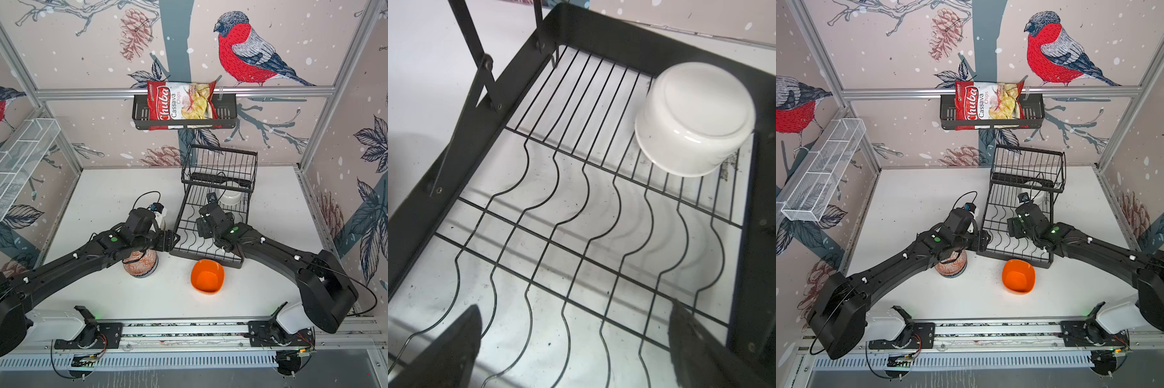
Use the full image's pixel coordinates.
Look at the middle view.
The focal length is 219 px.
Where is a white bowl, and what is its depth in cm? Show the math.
Location: (694, 117)
Endpoints: (653, 83), (732, 154)
Size in pixels = sqrt((732 - 653)**2 + (154 - 83)**2) = 106 px
Physical size ~ 9.7 cm
Distance = focal length * physical size / size in pixels = 219 * 9.7 / 106 = 20.0 cm
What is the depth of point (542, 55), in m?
0.27
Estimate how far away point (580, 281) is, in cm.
20.7
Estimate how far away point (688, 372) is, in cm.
7.9
